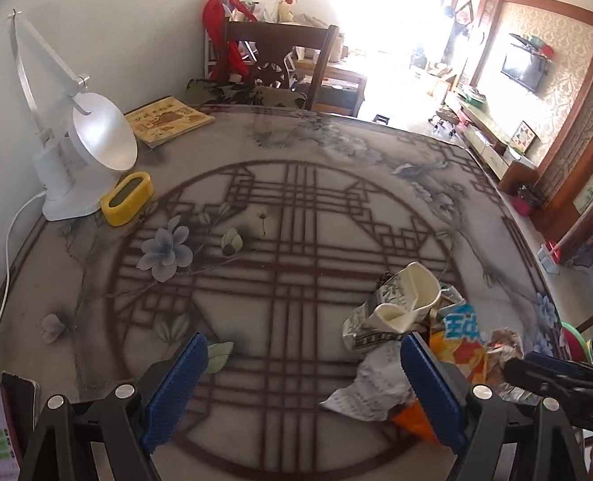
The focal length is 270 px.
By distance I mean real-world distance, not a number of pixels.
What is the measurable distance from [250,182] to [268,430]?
0.32 meters

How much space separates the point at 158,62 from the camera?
0.60m

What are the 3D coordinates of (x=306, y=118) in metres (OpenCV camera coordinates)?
(0.020, -0.272, 0.564)

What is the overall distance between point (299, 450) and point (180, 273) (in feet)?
0.69

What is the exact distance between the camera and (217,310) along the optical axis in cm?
25.3

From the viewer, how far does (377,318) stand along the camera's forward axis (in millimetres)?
185

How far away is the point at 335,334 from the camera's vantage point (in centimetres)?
25.0

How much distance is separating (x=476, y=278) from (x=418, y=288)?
18.5 cm

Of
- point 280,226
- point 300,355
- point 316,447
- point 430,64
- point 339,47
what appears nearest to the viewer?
point 316,447

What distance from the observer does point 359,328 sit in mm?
221

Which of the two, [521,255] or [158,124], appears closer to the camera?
[521,255]

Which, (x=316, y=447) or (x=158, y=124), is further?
(x=158, y=124)

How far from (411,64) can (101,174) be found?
519.8 centimetres

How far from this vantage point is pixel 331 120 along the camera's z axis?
57.3cm

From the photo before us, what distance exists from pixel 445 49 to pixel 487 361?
5.27m

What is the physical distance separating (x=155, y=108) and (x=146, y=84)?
148 mm

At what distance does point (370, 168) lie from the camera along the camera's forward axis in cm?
45.2

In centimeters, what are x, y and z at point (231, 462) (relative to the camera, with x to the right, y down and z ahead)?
(-5.4, 17.6, 16.1)

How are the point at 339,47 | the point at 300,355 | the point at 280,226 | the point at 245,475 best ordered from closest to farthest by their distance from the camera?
the point at 245,475
the point at 300,355
the point at 280,226
the point at 339,47

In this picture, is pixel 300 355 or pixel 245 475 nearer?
pixel 245 475

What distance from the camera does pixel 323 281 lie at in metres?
0.29

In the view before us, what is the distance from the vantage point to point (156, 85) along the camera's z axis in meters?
0.63

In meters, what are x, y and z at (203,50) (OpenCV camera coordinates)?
(-0.370, -0.765, 0.852)
